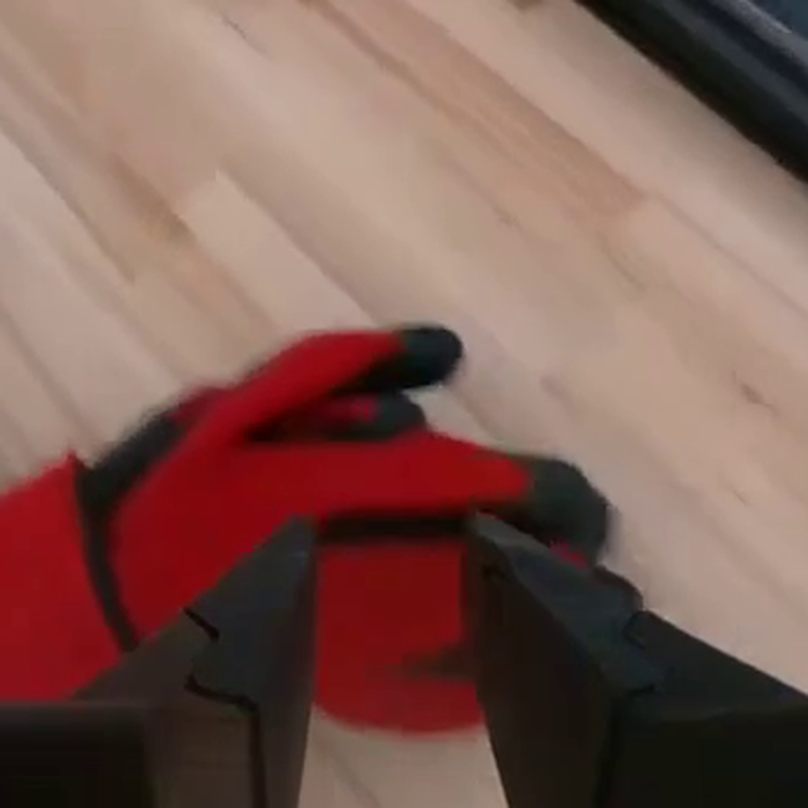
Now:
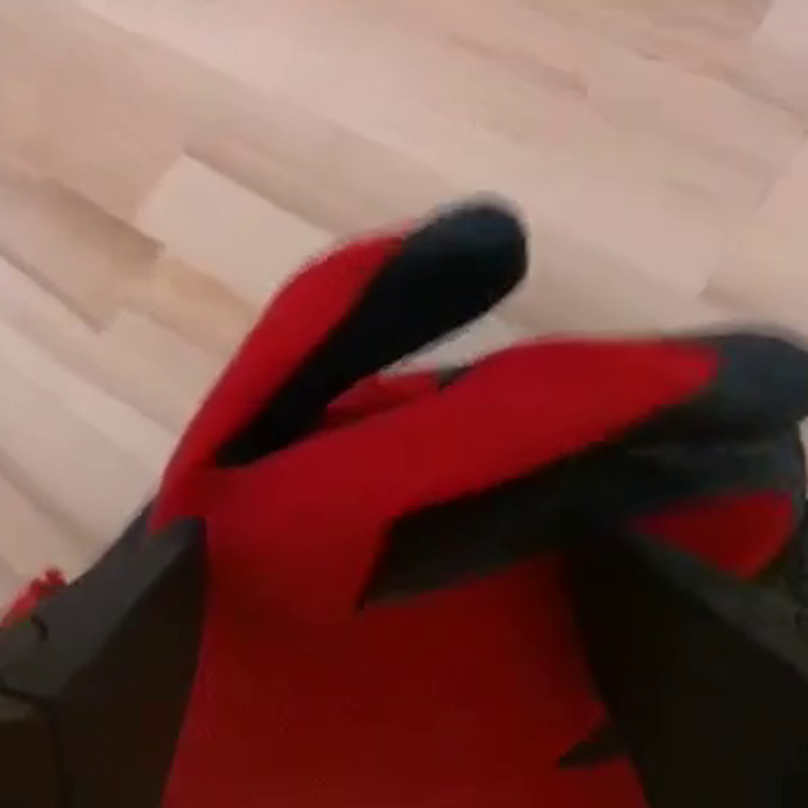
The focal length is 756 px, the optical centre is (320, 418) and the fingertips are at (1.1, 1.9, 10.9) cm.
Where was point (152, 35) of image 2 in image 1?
[220, 70]
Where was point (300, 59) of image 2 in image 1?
[328, 131]
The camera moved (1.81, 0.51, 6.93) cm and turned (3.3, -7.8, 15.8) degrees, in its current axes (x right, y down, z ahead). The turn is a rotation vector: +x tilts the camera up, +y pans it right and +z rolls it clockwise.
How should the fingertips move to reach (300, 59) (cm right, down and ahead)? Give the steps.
In image 1: (328, 131)
Lens distortion: small
Corrected for the turn = (328, 131) rotated by (-3.3, 7.8, -15.8) degrees = (357, 173)
Shift in y = 173 - 59 = 114 px
Pixels from centre = 173 - 418 = -245 px
Depth = (focal length · move down - pixels from centre · move ahead) / shift = (756 · 0.51 - (-245) · 6.93) / 114 = (385.56 - (-1697.85)) / 114 = 2083.41 / 114 = 18.3 cm
Right of the camera = (x - centre x) · depth / focal length = (300 - 320) · 18.3 / 756 = -0.5 cm
Down from the camera = (y - centre y) · depth / focal length = (59 - 418) · 18.3 / 756 = -8.7 cm
From the fingertips = (right, down, depth) - fingertips = (-0.5, -8.7, 18.3) - (1.1, 1.9, 10.9) = (-1.6, -10.6, 7.4) cm
Between the fingers? no
